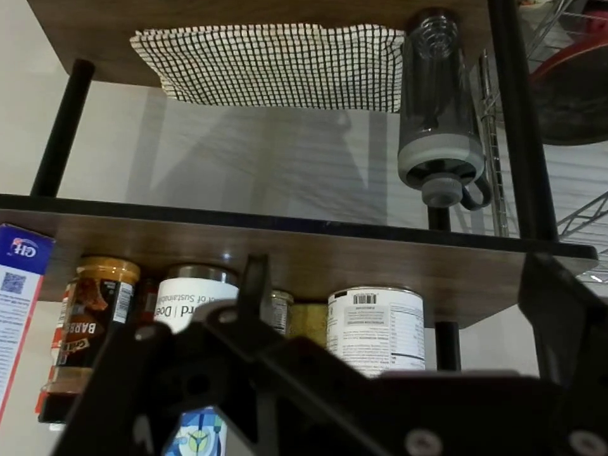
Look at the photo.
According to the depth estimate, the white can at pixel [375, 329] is 18 in from the camera.
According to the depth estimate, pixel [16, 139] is 30 in from the camera.
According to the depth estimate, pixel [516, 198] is 16 in from the camera.
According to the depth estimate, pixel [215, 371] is 4 in from the camera.
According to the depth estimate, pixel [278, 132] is 34 in from the camera.
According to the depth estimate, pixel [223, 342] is 4 in from the camera.
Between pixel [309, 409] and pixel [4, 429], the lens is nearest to pixel [309, 409].
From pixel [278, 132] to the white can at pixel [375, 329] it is 20 in.
